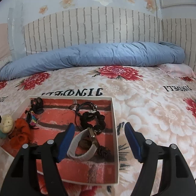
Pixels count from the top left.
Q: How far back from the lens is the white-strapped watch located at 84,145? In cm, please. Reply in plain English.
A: The distance from the camera to the white-strapped watch located at 84,145 is 18.5 cm.
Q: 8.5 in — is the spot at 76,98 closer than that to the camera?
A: No
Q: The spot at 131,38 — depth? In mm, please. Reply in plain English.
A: The z-distance from the camera to the spot at 131,38 is 901 mm.
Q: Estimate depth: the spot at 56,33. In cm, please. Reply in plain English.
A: The spot at 56,33 sits 80.4 cm from the camera.
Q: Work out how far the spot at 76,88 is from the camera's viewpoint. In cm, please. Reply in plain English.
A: In this image, the depth of the spot at 76,88 is roughly 39.2 cm.
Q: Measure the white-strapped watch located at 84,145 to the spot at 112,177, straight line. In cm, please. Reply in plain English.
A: The segment joining the white-strapped watch located at 84,145 and the spot at 112,177 has a length of 9.5 cm.
